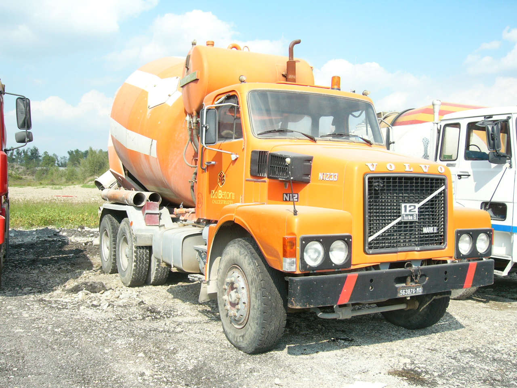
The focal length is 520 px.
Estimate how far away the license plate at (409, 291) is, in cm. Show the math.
Opposite edges: (397, 292), (422, 290)
Real size: about 22.4 cm
Size in pixels = sqrt((422 - 397)^2 + (292 - 290)^2) = 25 px
Depth = focal length * real size / size in pixels = 520 * 22.4 / 25 = 465.9 cm
